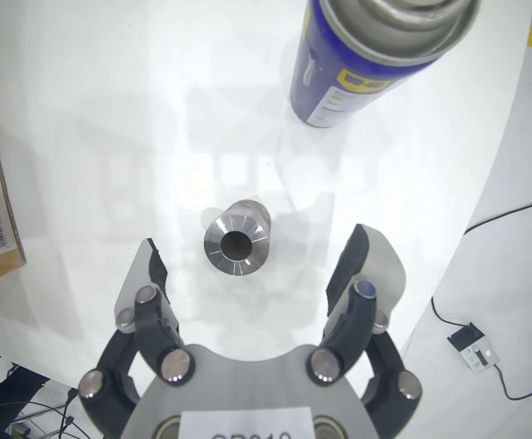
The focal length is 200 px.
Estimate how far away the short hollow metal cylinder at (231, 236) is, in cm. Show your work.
Real size ≈ 3.7 cm
Edge pixels: (205, 235), (269, 239)
Apparent size = √((269 − 205)² + (239 − 235)²) = 64 px
Depth = focal length × real size / apparent size = 200 × 3.7 / 64 = 11.6 cm
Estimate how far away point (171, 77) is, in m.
0.134
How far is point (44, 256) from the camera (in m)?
0.195
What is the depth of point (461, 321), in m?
0.753
